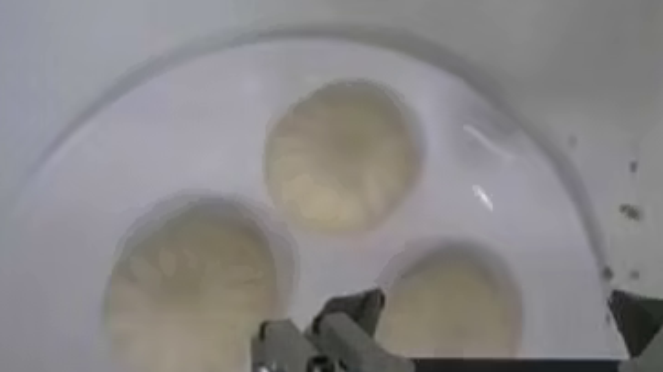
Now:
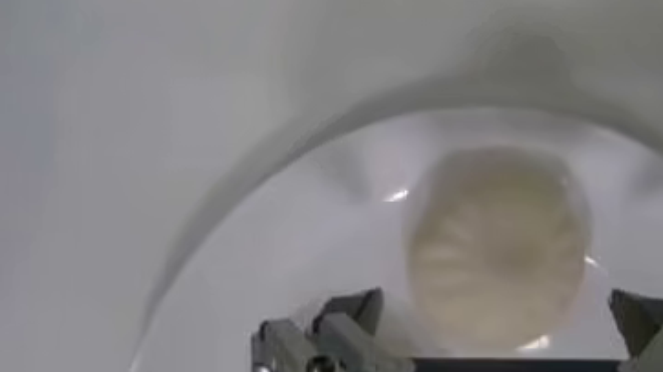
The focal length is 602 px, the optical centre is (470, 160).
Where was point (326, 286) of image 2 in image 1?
[191, 178]
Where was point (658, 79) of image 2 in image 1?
[492, 45]
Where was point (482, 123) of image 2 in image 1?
[341, 58]
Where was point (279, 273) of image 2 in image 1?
[150, 163]
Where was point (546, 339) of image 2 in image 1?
[378, 243]
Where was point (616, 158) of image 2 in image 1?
[449, 99]
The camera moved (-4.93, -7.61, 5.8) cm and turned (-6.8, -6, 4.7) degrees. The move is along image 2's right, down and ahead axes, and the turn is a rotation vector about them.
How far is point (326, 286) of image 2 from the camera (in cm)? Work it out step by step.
In image 1: (191, 178)
Lens distortion: small
Corrected for the turn = (191, 178) rotated by (6.8, 6, -4.7) degrees = (263, 127)
Disparity in y = 127 − 286 = -159 px
Pixels from centre = 127 − 160 = -33 px
Depth = (focal length × move down − pixels from centre × move ahead) / disparity = (602 × (-7.61) − (-33) × 5.8) / (-159) = (-4581.22 − (-191.4)) / (-159) = -4389.82 / (-159) = 27.6 cm
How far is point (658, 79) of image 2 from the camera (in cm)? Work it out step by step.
In image 1: (492, 45)
Lens distortion: small
Corrected for the turn = (492, 45) rotated by (6.8, 6, -4.7) degrees = (544, -37)
Disparity in y = -37 − 79 = -116 px
Pixels from centre = -37 − 160 = -197 px
Depth = (focal length × move down − pixels from centre × move ahead) / disparity = (602 × (-7.61) − (-197) × 5.8) / (-116) = (-4581.22 − (-1142.6)) / (-116) = -3438.62 / (-116) = 29.6 cm
